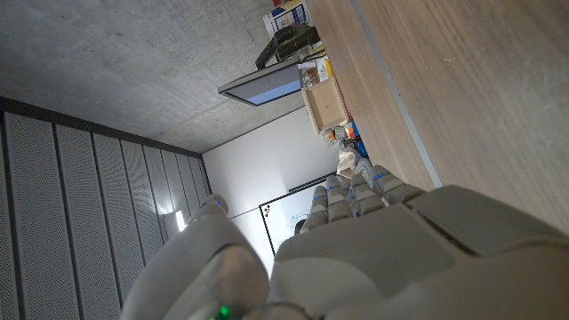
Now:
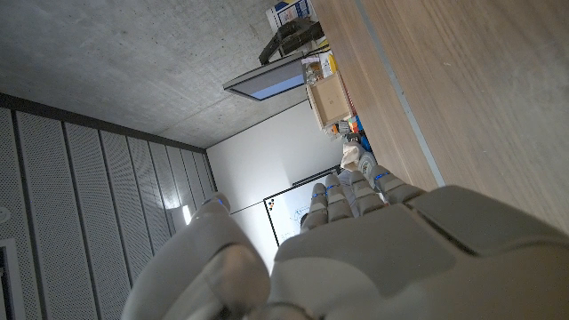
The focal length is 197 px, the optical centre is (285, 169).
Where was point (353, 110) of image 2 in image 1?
[349, 115]
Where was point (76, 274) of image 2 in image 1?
[60, 282]
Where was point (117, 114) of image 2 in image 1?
[111, 117]
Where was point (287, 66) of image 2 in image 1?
[283, 70]
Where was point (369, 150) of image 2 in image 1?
[365, 156]
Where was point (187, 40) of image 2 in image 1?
[183, 44]
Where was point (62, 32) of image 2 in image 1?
[54, 32]
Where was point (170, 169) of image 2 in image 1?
[164, 173]
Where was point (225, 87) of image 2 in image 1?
[220, 91]
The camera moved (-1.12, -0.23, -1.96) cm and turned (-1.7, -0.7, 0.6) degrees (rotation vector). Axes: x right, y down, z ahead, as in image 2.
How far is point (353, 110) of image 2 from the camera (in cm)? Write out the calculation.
Same point in image 1: (349, 115)
Lens distortion: small
With the camera's turn undone = (349, 115) rotated by (1.7, 0.7, -0.6) degrees = (352, 108)
Disparity in y = 108 - 110 = -2 px, too small to triangulate
Depth by eye: about 66.3 cm
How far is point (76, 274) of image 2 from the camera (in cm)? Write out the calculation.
Same point in image 1: (60, 282)
Lens distortion: small, but non-square pixels can throw off triangulation
Depth by eye: about 106.5 cm
